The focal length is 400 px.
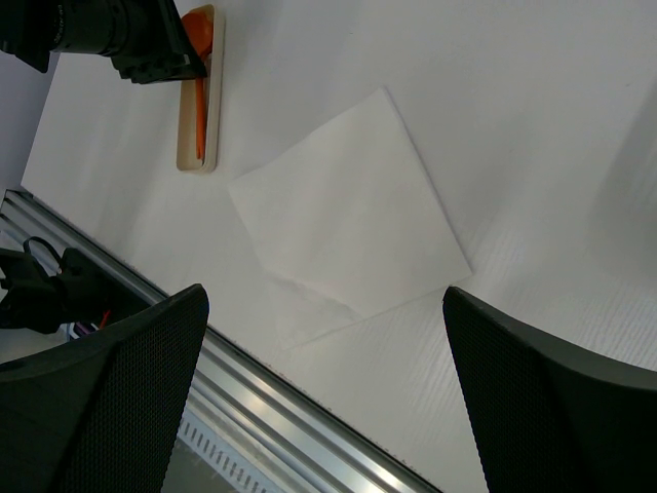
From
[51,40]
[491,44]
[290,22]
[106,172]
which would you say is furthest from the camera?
[106,172]

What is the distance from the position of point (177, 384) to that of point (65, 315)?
468mm

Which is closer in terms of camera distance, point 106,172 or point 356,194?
point 356,194

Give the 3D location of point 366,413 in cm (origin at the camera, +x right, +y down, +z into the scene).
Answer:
(3.5, 16.0, 38.4)

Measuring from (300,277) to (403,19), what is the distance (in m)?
0.275

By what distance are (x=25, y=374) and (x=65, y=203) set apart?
65.8cm

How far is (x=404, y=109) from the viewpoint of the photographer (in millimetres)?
381

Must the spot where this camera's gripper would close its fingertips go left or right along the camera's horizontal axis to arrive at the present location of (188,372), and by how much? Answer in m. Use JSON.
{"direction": "left", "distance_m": 0.043}

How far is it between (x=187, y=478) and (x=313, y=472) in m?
0.180

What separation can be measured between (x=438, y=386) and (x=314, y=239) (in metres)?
0.183

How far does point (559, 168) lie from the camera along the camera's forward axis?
322mm

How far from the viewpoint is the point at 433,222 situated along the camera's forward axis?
363mm

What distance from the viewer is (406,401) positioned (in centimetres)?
36.8

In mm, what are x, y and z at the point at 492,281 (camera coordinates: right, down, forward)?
(138, 30, 340)

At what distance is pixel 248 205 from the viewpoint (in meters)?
0.456

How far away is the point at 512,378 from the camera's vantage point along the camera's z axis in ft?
0.306

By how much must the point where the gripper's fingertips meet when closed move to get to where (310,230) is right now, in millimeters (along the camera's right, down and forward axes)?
(-17, -34, 269)

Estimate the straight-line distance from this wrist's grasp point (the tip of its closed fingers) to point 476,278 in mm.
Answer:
235

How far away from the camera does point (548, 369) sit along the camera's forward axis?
0.255 ft

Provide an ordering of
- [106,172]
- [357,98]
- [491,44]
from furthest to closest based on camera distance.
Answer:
[106,172]
[357,98]
[491,44]

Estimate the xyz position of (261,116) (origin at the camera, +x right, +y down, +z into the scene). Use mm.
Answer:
(-78, -147, 455)

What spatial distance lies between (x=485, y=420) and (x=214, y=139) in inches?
17.59

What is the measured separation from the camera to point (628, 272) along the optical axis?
0.298 m

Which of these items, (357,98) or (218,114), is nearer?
(357,98)

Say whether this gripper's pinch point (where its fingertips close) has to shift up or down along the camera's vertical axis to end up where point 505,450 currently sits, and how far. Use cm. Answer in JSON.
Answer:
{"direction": "down", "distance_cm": 3.2}

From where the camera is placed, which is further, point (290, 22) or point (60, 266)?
point (60, 266)

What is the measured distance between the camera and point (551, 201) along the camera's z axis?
323 mm
